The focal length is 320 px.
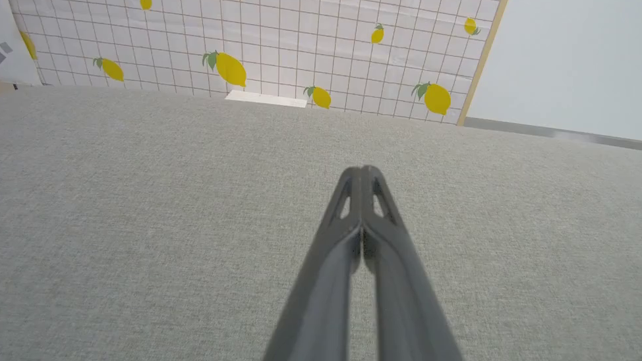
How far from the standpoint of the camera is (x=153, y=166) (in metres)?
0.287

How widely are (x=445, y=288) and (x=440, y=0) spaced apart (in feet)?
2.324

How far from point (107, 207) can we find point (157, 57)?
73.5 cm

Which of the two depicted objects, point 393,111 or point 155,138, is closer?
point 155,138

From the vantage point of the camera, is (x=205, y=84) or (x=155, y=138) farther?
(x=205, y=84)

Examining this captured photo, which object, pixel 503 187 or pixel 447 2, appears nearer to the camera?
pixel 503 187

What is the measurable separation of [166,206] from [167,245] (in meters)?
0.038

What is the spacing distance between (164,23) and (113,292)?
786 millimetres

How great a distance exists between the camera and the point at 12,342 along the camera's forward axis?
174mm

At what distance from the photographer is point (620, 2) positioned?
2.548 ft

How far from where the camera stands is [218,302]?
0.196 m

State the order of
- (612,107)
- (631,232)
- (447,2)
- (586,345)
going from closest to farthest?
(586,345)
(631,232)
(447,2)
(612,107)

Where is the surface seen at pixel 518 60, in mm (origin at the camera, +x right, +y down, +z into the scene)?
(592, -361, 903)

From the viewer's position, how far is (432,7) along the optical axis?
704mm

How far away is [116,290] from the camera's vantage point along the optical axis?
0.199 meters

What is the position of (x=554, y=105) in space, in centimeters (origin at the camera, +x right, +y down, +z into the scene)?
(75.7, -24.4, 97.8)

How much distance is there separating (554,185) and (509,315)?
19.0cm

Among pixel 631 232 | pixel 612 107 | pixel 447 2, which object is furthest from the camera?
pixel 612 107

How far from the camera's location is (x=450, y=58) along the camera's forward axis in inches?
30.31

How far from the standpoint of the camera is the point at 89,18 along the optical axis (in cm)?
79.6

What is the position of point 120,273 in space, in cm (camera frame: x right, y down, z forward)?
(-12.0, 5.5, 20.8)

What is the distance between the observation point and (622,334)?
19.3cm

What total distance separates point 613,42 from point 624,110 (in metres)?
0.261
